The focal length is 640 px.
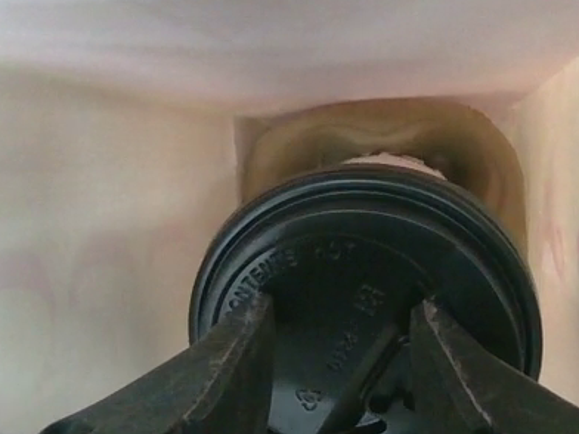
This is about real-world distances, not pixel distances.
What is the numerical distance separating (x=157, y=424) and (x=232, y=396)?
2.0 cm

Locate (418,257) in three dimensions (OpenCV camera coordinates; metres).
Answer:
(0.030, 0.010, 0.146)

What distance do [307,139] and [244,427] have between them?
135 millimetres

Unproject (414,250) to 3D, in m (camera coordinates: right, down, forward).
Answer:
(0.029, 0.008, 0.146)

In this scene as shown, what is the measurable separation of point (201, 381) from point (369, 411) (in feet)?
0.233

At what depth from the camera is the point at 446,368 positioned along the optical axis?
0.320ft

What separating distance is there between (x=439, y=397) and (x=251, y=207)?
0.074 meters

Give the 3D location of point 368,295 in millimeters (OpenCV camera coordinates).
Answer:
(19, 19, 150)

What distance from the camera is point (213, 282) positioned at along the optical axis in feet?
0.524

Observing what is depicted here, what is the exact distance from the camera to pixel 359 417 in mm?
153

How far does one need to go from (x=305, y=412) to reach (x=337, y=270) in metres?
0.037

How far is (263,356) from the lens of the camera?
130 millimetres

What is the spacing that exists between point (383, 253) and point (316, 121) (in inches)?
3.46

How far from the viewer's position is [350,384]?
152mm

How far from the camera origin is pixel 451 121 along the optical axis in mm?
217

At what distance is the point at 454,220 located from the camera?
0.483 ft

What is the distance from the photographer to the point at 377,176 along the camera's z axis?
15.1cm

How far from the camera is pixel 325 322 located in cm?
15.3
